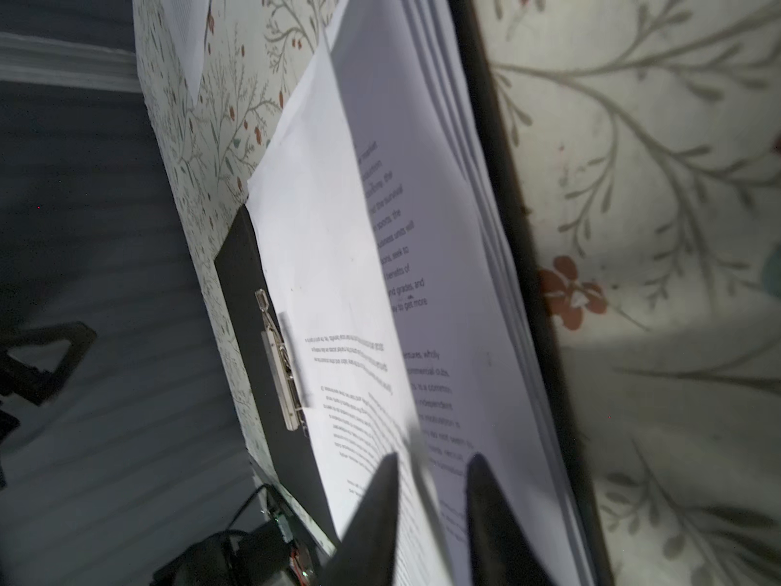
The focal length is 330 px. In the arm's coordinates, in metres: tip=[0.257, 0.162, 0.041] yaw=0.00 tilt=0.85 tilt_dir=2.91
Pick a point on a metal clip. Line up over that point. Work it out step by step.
Metal clip: at (277, 352)
Spot straight below the gripper: (486, 431)
Offset right in the image ≈ -0.182 m
Offset up in the image ≈ -0.037 m, ignoring height (the point only appears above the landing spot because of the viewpoint)
Image right, in the arm's axes = (cos(yaw), sin(yaw)) = (cos(0.00), sin(0.00)) = (1.000, 0.000)
Image up, in the arm's axes = (-sin(yaw), cos(yaw)) = (0.000, 1.000)
Move = offset right × image right + offset up × image up = -0.182 × (1.000, 0.000) + (-0.037) × (0.000, 1.000) = (-0.182, -0.037) m
New position = tip + move = (0.257, 0.162) + (-0.182, -0.037) = (0.075, 0.125) m
Length of the move = √((-0.182)² + (-0.037)²) = 0.186 m
Lined up before moving (within 0.02 m)? 0.186 ≥ 0.02, so no
